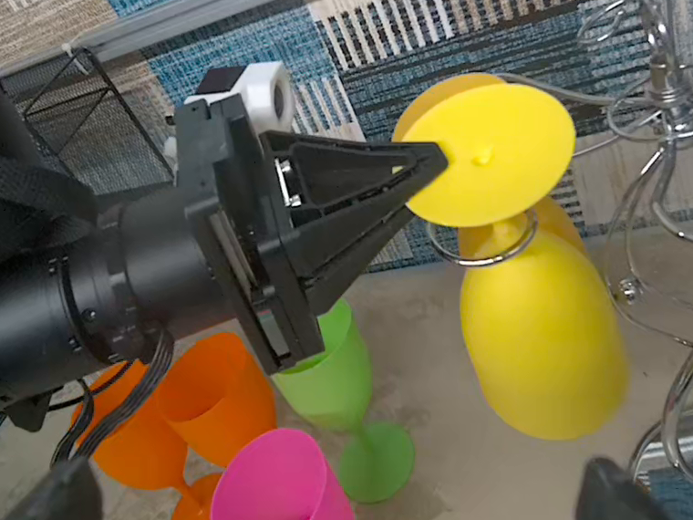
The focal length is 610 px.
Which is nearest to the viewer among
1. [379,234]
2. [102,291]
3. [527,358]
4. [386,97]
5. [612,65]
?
[102,291]

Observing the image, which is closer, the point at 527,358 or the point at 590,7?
the point at 527,358

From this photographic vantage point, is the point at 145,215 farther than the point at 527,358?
No

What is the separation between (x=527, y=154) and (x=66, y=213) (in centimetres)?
18.2

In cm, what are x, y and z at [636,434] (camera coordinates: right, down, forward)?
(23.6, 12.7, 53.8)

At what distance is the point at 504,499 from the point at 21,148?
1.525 ft

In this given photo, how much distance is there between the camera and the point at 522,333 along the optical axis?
1.026 feet

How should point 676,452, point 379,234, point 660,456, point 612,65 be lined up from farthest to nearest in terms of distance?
point 612,65, point 660,456, point 676,452, point 379,234

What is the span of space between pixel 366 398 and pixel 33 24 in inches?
21.41

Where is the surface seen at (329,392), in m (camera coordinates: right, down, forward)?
(-0.014, 0.092, 0.508)

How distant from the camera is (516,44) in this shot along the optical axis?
0.60 meters

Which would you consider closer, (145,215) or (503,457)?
(145,215)

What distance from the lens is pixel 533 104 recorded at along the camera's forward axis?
0.835ft

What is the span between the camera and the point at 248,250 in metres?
0.24

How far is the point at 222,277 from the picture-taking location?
0.23m

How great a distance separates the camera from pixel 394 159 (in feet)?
0.87

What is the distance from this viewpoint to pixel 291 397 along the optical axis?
0.52 metres

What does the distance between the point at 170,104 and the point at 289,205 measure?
545 mm

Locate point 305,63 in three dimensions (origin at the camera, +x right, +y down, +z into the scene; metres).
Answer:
(-0.046, -0.205, 0.655)

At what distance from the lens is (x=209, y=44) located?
0.66 meters

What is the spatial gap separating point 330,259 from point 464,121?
8.2 cm

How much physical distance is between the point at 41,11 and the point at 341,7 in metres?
0.35

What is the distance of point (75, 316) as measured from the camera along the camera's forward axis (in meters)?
0.24
